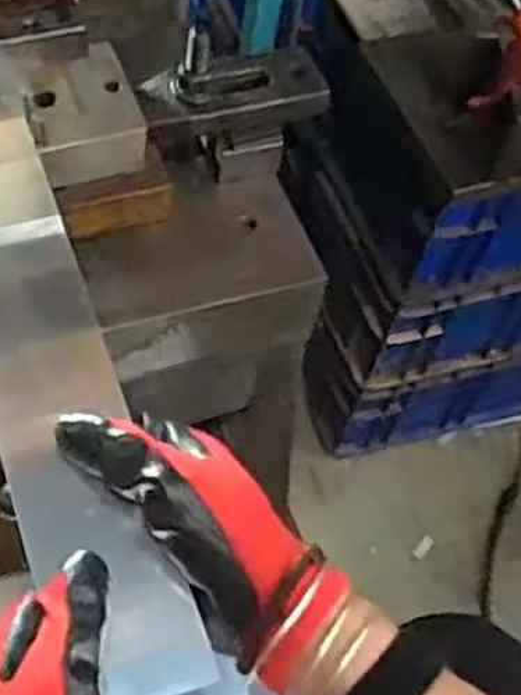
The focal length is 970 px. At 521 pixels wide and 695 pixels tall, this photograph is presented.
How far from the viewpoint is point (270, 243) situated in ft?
1.921

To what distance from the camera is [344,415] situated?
1.266 meters

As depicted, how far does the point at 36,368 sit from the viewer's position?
444mm

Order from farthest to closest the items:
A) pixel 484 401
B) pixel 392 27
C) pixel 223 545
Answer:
pixel 484 401 → pixel 392 27 → pixel 223 545

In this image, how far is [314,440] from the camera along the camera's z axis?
1312 mm

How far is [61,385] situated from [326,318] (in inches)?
31.22

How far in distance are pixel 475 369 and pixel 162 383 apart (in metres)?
0.645

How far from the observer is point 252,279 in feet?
1.857

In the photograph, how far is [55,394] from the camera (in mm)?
439

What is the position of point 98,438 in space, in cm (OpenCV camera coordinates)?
(-7.0, 3.9, 40.9)

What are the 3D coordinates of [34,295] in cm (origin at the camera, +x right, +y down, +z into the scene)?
(-11.1, -2.5, 46.7)

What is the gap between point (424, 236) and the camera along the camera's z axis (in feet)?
3.164

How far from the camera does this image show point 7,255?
0.475 m

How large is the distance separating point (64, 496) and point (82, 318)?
9.4 centimetres

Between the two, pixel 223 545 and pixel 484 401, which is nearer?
pixel 223 545

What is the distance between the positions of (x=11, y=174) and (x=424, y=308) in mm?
612

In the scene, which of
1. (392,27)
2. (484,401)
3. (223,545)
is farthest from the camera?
(484,401)

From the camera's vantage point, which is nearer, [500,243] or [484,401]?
[500,243]

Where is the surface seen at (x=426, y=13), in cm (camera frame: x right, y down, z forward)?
(15.9, -32.5, 100.0)

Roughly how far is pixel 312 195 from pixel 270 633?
83.8 cm

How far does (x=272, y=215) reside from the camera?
0.596 meters

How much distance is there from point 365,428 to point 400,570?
0.183 m

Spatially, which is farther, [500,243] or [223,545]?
[500,243]
